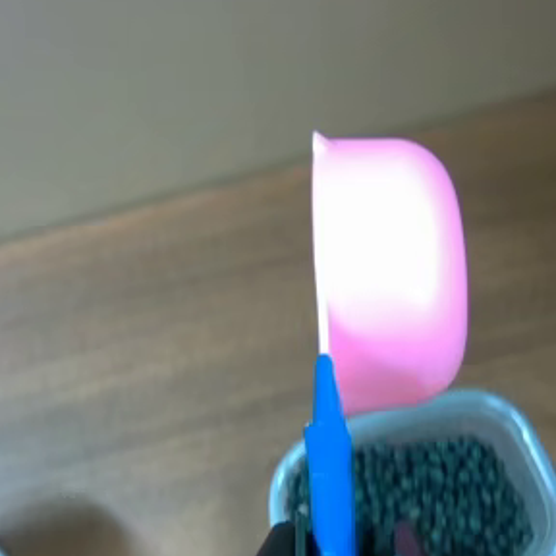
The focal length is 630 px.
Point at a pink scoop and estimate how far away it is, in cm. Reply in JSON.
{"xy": [387, 222], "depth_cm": 13.3}
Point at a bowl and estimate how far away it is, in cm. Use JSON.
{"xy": [468, 412], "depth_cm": 38.1}
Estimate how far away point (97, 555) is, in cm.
41.9
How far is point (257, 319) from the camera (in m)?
0.503
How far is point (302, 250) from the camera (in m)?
0.534
